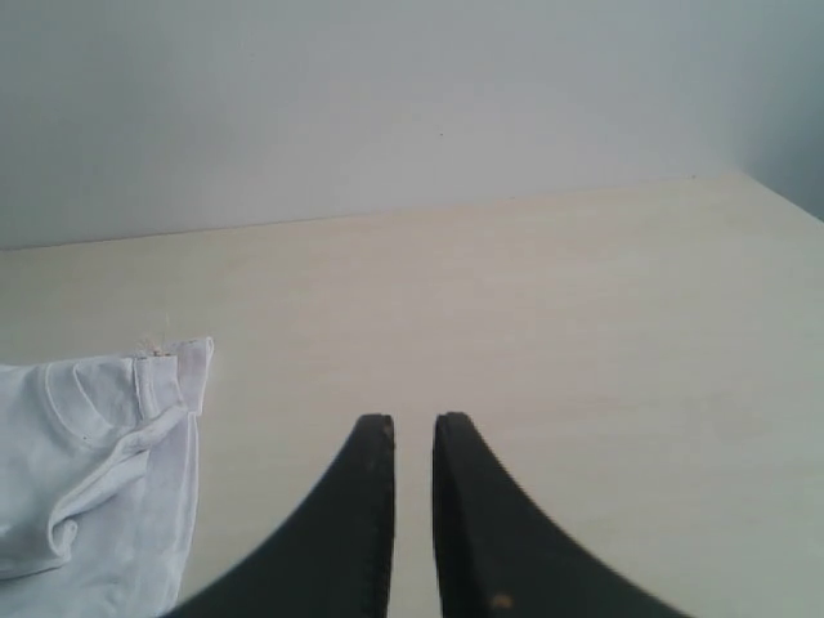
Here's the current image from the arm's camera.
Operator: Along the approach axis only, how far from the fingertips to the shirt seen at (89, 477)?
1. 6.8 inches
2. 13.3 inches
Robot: 1. 6.8 inches
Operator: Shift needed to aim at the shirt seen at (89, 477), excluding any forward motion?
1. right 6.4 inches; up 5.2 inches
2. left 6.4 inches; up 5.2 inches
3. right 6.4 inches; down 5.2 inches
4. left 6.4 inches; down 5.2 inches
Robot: 4. left 6.4 inches; down 5.2 inches
